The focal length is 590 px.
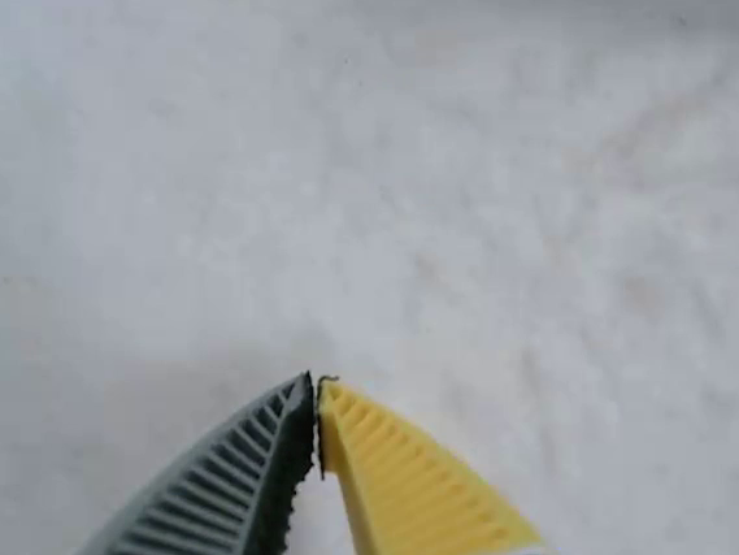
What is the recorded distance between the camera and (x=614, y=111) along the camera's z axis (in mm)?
162

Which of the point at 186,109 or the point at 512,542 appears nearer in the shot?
the point at 512,542

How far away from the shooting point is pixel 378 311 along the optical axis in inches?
5.90

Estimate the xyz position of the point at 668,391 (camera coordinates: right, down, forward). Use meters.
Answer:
(0.073, 0.028, 0.145)

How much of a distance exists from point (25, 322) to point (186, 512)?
3.46 inches

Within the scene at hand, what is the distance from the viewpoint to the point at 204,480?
94 millimetres

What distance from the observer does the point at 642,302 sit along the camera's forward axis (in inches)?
5.93

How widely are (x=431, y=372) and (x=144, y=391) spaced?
71 millimetres

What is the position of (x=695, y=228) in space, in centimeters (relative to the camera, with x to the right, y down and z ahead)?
(8.5, -1.3, 15.5)

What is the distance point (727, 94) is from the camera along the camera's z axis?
0.16m

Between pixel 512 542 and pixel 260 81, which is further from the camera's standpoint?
pixel 260 81

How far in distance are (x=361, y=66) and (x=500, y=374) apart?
93 mm

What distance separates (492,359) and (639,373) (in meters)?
0.04

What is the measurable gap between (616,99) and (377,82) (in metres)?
0.07

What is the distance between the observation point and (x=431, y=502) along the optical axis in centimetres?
9.4

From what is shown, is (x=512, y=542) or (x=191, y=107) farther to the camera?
(x=191, y=107)

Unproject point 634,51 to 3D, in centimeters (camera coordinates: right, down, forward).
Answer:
(7.3, -6.3, 16.5)

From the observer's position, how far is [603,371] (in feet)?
0.48

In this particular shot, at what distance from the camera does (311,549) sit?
136mm

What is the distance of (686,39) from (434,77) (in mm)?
71

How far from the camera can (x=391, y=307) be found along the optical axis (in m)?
0.15
